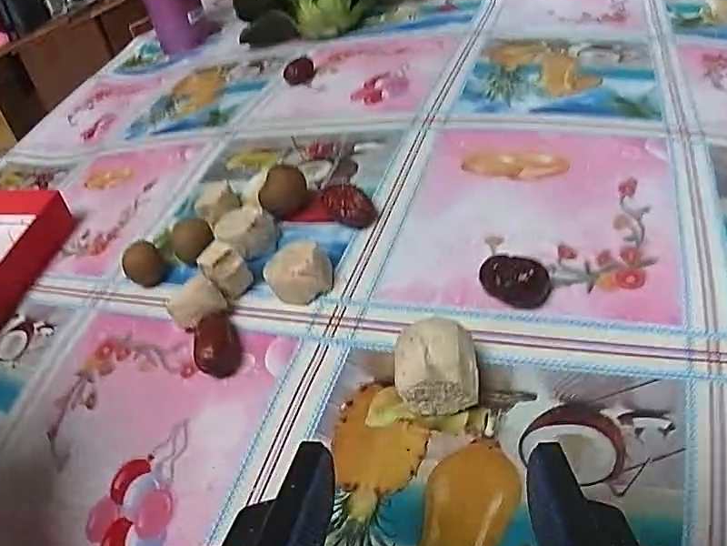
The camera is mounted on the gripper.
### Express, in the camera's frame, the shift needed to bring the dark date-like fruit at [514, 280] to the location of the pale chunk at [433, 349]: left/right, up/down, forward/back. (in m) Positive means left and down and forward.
0.030, 0.023, -0.029

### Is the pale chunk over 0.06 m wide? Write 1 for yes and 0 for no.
0

